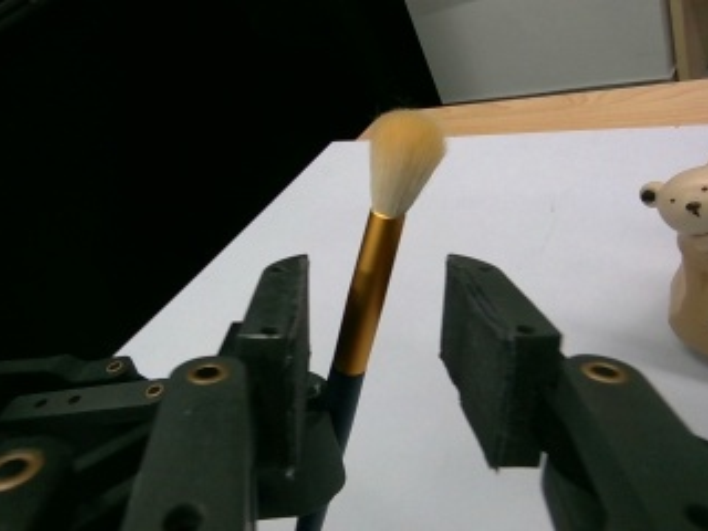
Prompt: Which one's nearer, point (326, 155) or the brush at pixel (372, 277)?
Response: The brush at pixel (372, 277).

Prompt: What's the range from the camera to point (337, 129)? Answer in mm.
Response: 1524 millimetres.

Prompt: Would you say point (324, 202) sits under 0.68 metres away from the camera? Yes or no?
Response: Yes.

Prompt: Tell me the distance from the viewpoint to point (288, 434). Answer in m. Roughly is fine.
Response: 0.08 metres.

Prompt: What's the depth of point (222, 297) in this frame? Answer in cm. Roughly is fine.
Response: 49 centimetres.

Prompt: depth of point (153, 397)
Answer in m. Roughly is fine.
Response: 0.12 metres.

